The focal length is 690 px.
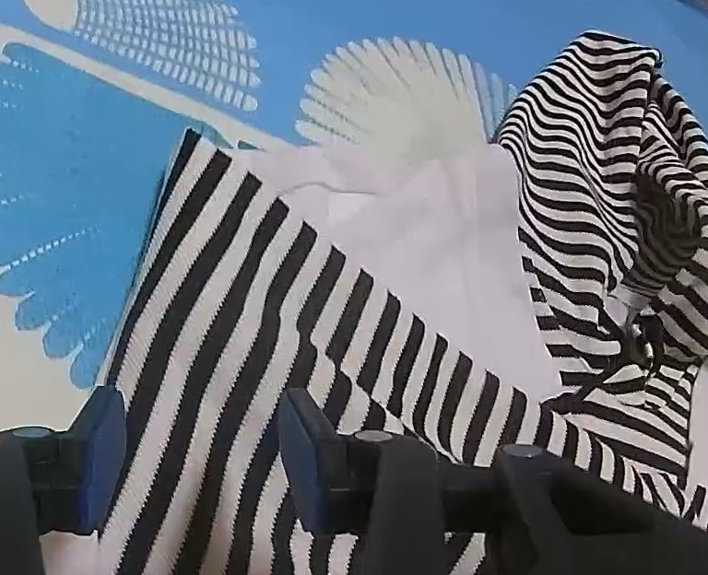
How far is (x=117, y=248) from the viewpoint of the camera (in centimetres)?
26.6

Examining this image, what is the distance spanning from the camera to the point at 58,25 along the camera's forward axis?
11.93 inches

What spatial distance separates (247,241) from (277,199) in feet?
0.08

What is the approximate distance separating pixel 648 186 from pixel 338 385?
0.958 feet

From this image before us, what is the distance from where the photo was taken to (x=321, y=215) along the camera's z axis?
320mm

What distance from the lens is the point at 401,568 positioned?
0.07m

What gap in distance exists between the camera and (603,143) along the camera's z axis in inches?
18.77

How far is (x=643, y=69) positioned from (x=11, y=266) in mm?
464

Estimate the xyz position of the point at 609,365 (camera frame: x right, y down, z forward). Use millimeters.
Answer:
(145, 44, 363)

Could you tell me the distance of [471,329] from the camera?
1.110 ft

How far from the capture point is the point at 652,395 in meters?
0.39

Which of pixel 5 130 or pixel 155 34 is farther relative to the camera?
pixel 155 34

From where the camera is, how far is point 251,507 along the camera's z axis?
0.22 meters

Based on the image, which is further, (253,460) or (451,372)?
(451,372)

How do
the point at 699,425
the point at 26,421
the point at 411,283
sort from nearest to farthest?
the point at 26,421
the point at 411,283
the point at 699,425

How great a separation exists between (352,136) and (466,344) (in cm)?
12.8

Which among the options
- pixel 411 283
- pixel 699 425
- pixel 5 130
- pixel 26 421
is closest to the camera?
pixel 26 421

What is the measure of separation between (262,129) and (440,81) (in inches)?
6.15

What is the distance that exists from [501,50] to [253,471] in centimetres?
40.3

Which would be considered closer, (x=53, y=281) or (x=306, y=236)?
(x=53, y=281)

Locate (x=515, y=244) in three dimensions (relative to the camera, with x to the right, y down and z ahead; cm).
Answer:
(9.0, -2.2, 37.1)

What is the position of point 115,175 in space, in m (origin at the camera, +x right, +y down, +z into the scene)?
(-0.103, -0.049, 0.281)

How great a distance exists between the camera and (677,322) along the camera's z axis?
0.39 m
